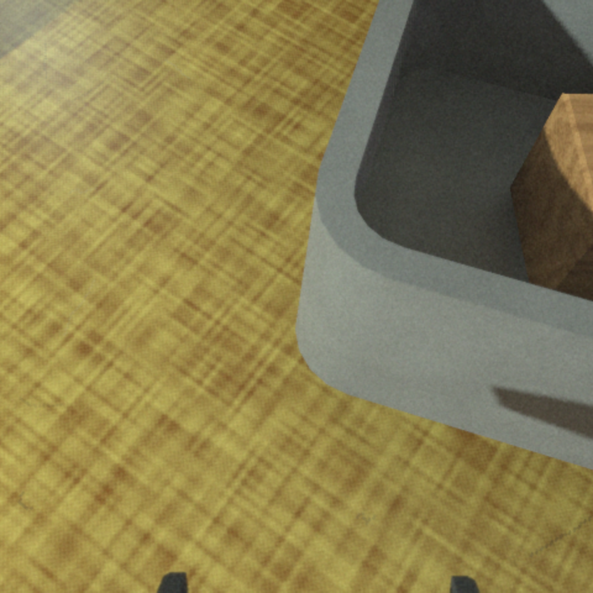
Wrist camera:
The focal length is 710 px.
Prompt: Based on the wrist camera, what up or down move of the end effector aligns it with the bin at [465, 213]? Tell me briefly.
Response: Target offset 0.8 centimetres up.

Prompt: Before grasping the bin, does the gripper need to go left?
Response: no

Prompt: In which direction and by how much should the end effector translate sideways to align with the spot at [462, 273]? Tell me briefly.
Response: 2.8 centimetres right.

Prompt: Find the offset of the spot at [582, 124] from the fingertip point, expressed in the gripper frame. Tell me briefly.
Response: Approximately 6.8 centimetres right, 4.3 centimetres up and 11.1 centimetres forward.

